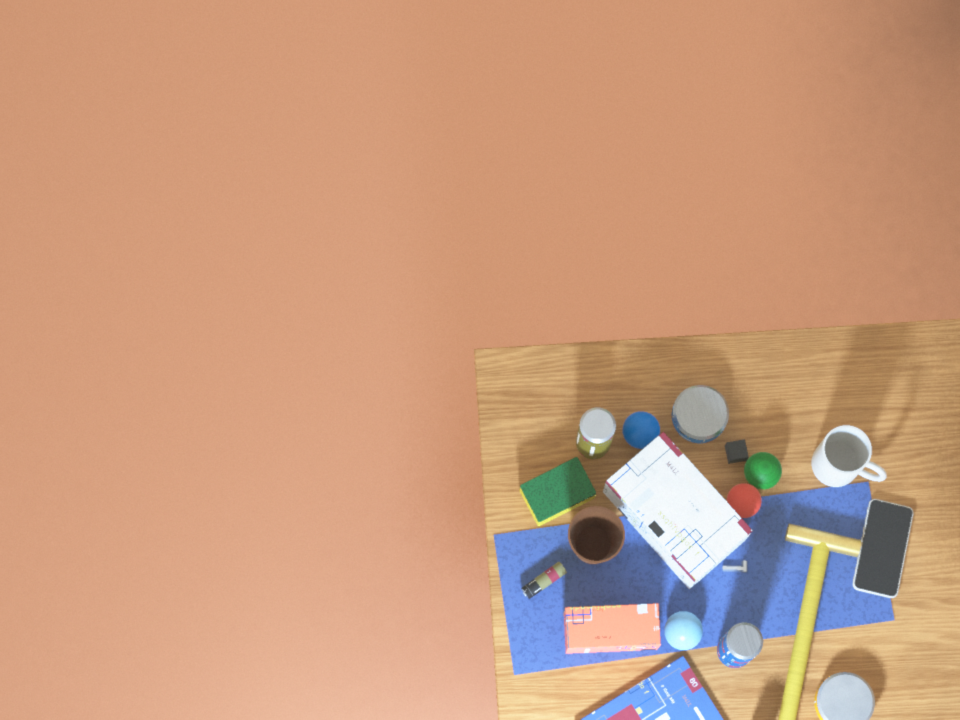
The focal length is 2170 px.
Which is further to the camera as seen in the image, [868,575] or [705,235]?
[705,235]

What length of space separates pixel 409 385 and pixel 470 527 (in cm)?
30.1

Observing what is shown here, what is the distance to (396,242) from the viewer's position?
425.3 cm

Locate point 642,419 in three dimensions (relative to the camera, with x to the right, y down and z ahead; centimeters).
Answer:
(24.4, 8.9, 325.1)

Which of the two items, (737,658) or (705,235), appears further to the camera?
(705,235)

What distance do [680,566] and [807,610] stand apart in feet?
0.680

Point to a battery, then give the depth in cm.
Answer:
(544, 580), 322.5 cm

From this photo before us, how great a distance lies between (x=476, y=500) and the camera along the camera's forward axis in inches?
162.69

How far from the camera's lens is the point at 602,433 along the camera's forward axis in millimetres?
3165

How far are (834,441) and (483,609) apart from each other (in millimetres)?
1014

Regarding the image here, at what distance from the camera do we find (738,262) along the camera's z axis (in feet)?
13.926

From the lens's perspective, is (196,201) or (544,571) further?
(196,201)

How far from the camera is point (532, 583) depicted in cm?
322.6

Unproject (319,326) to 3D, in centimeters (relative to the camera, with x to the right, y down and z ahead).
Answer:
(-31.2, -6.5, 421.3)

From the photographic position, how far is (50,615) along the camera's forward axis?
407.9 centimetres

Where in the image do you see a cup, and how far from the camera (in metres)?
[596,534], 3.259 metres

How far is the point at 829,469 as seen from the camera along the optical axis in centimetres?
319.4

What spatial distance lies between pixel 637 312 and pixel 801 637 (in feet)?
3.766

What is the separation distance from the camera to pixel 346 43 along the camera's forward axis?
435.2 centimetres
